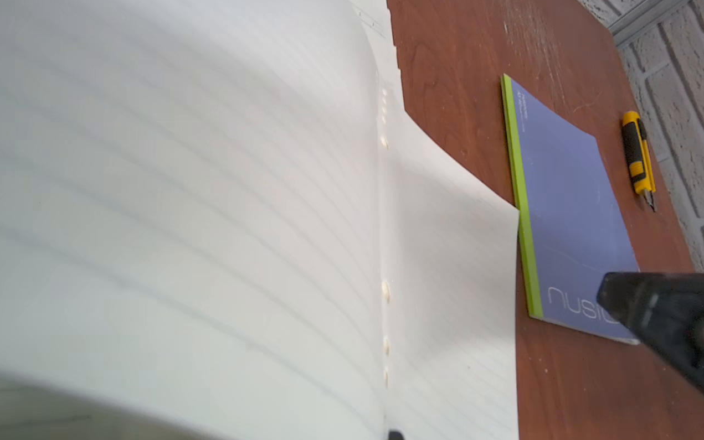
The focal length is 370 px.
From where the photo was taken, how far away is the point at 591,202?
0.356 metres

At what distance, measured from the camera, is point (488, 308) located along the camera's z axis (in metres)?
0.222

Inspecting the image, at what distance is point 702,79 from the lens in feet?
1.843

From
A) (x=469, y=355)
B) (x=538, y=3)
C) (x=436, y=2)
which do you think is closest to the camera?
(x=469, y=355)

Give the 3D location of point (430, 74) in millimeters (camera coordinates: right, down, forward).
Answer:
(61, -104, 286)

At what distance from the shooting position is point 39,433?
0.112m

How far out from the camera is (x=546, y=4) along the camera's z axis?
0.499m

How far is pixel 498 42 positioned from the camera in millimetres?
372

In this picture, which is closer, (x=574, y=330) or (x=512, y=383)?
(x=512, y=383)

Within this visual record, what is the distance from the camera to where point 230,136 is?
71mm

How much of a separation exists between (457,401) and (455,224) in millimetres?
98

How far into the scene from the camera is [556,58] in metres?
0.449

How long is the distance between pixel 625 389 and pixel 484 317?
171 mm

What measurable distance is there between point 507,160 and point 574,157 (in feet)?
0.403

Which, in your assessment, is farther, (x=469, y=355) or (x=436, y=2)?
(x=436, y=2)

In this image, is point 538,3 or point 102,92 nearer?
point 102,92

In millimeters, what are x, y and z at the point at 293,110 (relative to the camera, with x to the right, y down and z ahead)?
(-13, -23, 86)

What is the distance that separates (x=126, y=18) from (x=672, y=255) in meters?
0.592

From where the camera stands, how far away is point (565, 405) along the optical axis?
0.236m

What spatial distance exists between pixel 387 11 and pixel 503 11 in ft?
0.665

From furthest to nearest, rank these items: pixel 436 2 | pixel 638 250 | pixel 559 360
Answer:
pixel 638 250 → pixel 436 2 → pixel 559 360

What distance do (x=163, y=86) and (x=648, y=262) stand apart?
495mm

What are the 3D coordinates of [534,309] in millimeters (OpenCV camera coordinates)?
(127, 59, 247)
